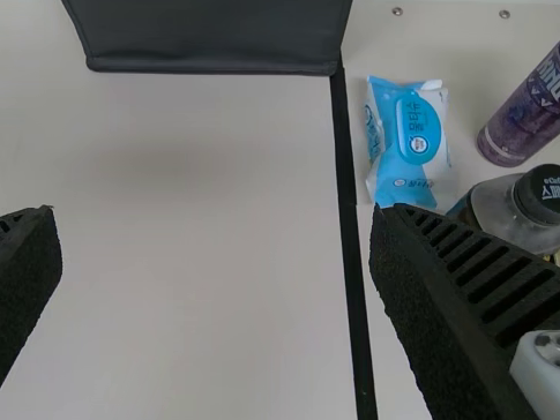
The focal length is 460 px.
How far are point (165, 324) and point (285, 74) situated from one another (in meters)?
0.314

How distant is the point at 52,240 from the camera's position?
10.5 centimetres

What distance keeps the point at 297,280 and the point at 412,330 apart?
0.357m

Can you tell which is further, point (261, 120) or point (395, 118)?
point (261, 120)

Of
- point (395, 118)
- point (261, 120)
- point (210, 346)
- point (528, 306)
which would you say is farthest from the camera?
point (261, 120)

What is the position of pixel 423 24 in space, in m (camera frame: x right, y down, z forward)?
(0.184, -0.239, 0.586)

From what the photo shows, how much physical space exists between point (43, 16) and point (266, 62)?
0.298m

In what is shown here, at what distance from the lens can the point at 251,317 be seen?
0.428 meters

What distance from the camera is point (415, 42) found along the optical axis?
1.882ft

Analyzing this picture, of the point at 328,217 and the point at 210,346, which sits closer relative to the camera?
the point at 210,346

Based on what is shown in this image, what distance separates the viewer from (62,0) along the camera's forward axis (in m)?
0.428

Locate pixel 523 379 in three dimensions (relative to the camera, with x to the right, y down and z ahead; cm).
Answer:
(3.3, 2.3, 6.4)

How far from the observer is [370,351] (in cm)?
42.6

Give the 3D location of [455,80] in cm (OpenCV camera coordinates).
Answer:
(21.1, -15.7, 55.4)

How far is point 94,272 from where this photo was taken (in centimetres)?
43.1

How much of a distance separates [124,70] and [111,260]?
0.231 m

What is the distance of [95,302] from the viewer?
421 millimetres

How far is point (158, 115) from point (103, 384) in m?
0.283

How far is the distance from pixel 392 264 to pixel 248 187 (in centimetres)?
38.2

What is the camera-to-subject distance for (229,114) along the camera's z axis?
51.1 cm

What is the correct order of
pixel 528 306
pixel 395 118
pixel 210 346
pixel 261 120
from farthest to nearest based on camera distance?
pixel 261 120
pixel 395 118
pixel 210 346
pixel 528 306

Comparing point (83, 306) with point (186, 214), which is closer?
point (83, 306)

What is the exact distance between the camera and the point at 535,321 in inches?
2.97
